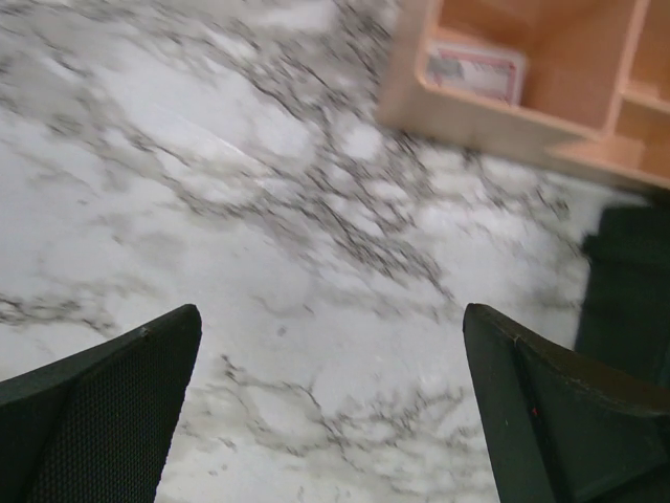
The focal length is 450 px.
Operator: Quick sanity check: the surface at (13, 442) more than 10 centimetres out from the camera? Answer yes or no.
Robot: no
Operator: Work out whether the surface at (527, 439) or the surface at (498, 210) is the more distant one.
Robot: the surface at (498, 210)
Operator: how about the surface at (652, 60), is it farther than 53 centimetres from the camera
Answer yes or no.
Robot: no
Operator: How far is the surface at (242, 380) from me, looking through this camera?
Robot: about 26.4 centimetres
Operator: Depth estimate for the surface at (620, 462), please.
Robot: about 6.3 centimetres
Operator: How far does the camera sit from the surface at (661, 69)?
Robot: about 21.9 centimetres
